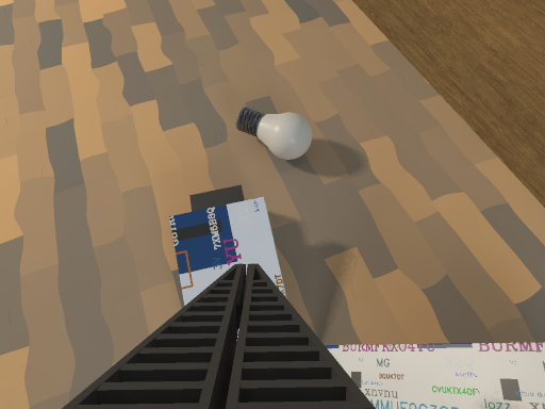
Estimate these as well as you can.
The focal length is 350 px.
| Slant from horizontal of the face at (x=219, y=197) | 0° |
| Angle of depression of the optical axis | 60° |
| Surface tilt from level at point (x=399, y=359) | 44° |
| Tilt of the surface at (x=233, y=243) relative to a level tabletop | 20° |
